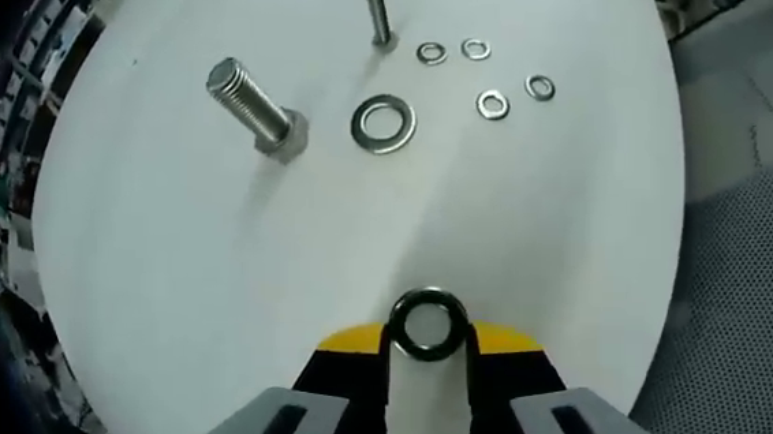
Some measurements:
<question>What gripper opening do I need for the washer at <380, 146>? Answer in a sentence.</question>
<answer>The washer at <380, 146> has a width of 3.6 centimeters.</answer>
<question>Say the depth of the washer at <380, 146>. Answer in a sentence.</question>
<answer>The range from the camera to the washer at <380, 146> is 15.1 centimeters.</answer>
